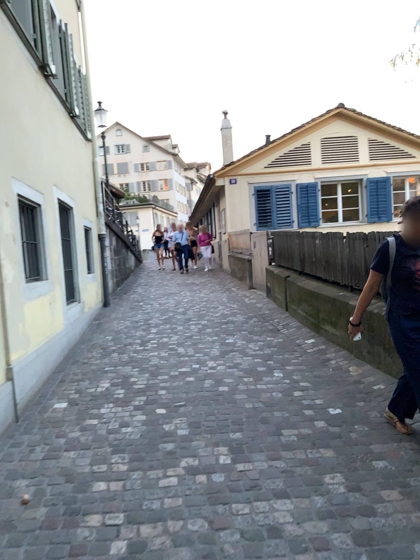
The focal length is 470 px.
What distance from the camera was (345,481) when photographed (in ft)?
8.28

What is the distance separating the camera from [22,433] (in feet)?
10.5

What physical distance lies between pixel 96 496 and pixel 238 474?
0.77 meters

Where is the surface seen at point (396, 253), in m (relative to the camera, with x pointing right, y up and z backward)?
(1.10, 0.12, -2.76)

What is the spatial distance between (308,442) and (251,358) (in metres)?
1.95

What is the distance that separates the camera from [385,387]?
3.79 metres

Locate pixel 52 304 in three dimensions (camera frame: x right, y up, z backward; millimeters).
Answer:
(-1609, -310, -4805)

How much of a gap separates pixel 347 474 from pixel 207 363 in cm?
235

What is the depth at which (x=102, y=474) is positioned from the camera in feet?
8.65

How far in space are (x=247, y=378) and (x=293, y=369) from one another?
0.51 m

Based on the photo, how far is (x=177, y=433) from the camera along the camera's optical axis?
10.3 ft

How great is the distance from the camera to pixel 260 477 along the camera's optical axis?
2584mm

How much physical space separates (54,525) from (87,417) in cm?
126

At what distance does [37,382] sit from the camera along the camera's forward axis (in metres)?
3.94

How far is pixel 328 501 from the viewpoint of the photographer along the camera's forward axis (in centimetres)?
235

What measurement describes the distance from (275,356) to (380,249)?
92.7 inches

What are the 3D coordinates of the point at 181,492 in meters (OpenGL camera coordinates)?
(-0.14, -1.14, -2.44)

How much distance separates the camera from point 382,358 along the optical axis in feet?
13.6
